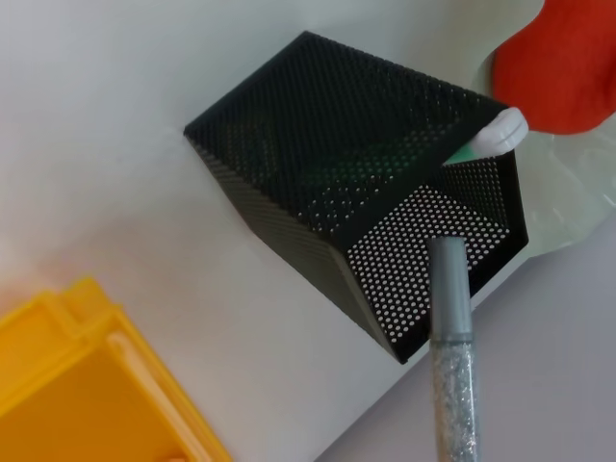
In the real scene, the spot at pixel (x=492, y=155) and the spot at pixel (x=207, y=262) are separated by 5.9 inches, point to point.
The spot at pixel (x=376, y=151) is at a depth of 7.4 inches.
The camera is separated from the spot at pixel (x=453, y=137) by 7.0 inches.
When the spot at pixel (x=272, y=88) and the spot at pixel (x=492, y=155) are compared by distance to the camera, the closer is the spot at pixel (x=492, y=155).
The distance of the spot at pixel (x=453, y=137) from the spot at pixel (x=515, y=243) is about 2.8 inches.
